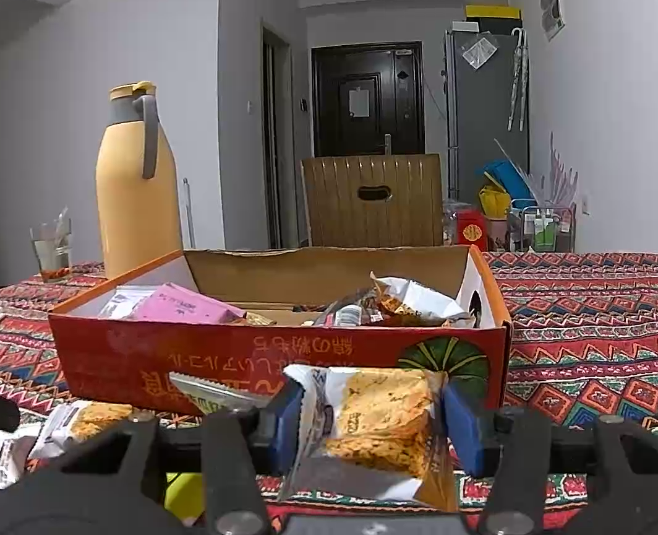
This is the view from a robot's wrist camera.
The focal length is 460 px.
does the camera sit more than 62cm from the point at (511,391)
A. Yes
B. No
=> B. No
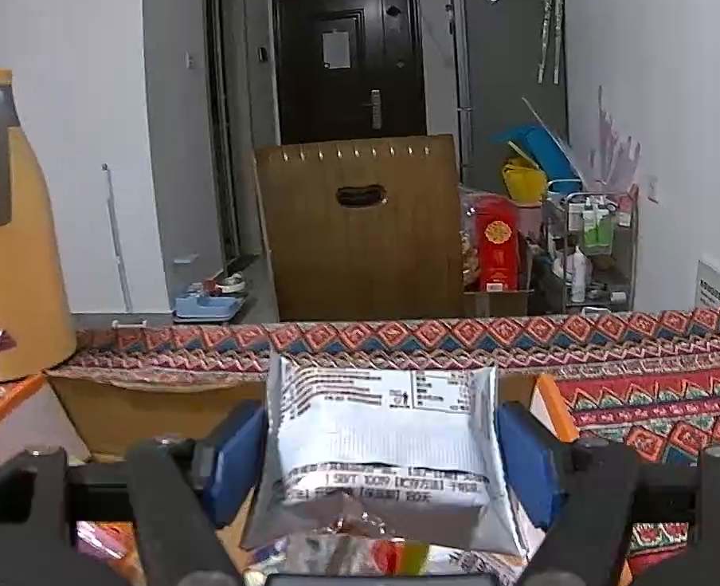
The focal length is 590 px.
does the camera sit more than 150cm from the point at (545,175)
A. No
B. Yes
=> B. Yes
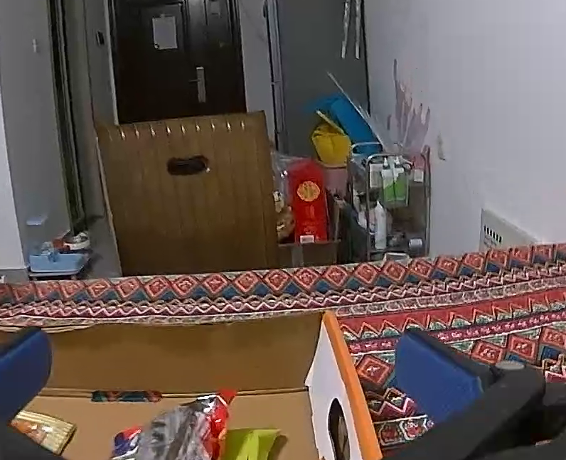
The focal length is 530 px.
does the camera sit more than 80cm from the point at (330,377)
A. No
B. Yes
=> A. No
